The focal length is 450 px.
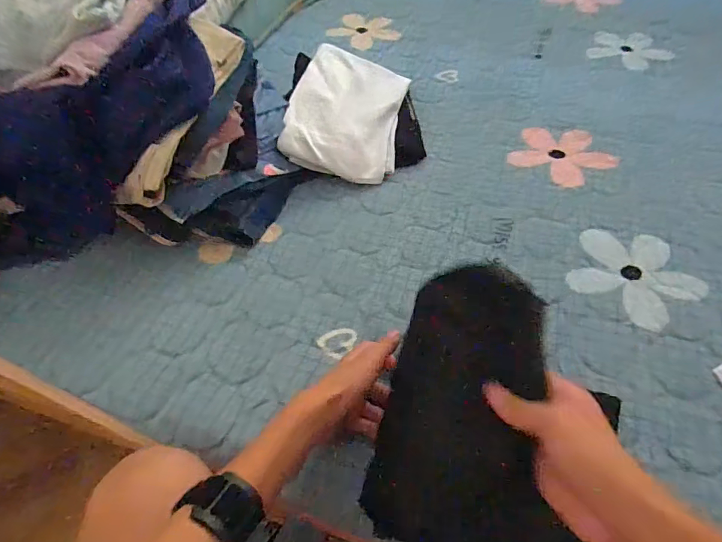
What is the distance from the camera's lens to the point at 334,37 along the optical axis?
929mm

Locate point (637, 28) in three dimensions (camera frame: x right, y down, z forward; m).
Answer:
(0.563, -0.494, 0.923)

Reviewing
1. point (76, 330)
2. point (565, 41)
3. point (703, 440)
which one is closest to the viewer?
point (703, 440)

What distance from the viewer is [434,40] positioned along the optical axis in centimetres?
94.5

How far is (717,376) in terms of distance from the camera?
1.527ft

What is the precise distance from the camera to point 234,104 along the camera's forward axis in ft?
1.927

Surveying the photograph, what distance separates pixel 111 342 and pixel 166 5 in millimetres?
395

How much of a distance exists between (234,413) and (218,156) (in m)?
0.310

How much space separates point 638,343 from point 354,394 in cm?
31.8

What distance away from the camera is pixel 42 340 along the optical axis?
504mm

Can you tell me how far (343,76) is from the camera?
70.9 cm

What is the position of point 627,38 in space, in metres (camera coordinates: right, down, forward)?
(0.528, -0.461, 0.899)

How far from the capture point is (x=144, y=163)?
473 mm

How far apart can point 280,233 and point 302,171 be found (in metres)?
0.106

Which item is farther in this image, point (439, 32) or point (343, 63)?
point (439, 32)

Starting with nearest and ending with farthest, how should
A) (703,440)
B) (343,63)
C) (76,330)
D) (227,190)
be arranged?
(703,440) < (76,330) < (227,190) < (343,63)

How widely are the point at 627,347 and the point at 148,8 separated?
0.649 metres

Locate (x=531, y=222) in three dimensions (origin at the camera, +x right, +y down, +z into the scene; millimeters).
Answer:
(221, -63, 587)

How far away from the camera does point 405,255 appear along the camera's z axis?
1.899ft

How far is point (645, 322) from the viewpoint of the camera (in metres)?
0.507

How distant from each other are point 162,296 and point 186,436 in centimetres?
17.5

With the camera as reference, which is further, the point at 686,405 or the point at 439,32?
the point at 439,32

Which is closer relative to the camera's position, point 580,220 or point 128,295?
point 128,295
